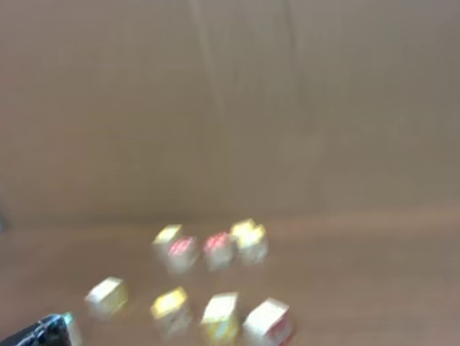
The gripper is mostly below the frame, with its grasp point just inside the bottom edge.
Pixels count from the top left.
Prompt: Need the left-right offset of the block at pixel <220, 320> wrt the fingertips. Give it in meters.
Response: 0.047 m left

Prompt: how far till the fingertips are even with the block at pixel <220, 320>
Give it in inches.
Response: About 9.8 in

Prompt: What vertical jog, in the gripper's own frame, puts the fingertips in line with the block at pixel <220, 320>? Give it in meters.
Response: 0.222 m down

